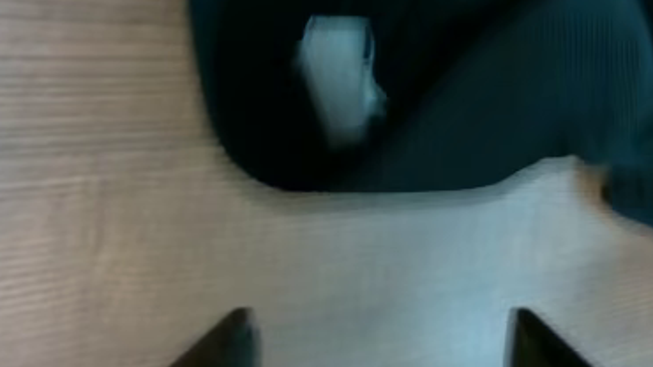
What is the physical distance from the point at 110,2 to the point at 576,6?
0.474 feet

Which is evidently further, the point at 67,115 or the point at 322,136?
the point at 322,136

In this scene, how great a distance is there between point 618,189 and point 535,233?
0.046 metres

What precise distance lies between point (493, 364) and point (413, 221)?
76 mm

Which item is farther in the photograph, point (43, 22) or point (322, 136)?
point (322, 136)

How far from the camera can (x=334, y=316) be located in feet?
0.604

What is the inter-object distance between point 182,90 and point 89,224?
0.039 metres

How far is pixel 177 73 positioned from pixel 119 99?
15mm

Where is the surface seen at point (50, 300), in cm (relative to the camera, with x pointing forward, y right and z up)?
(14.6, -6.5, -2.7)

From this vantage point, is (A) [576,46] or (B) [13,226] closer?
(B) [13,226]

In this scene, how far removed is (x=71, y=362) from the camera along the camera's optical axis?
0.498ft

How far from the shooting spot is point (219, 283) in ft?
0.539

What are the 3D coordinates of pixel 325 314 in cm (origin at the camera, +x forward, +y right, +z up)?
(18.3, 0.0, -4.0)

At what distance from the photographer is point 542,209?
217mm

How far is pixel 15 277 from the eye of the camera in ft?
0.464

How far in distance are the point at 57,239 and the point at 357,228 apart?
3.21 inches

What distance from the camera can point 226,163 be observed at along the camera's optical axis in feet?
0.514

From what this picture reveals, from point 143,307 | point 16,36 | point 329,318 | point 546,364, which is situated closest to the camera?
point 546,364

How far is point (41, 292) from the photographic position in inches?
5.70

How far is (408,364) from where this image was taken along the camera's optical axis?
7.98 inches

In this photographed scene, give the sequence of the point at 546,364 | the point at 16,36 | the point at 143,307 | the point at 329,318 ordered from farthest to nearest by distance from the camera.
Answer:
the point at 329,318
the point at 143,307
the point at 16,36
the point at 546,364

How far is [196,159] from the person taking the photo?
0.153m

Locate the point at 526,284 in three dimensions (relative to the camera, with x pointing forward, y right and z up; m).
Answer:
(0.222, 0.079, -0.040)
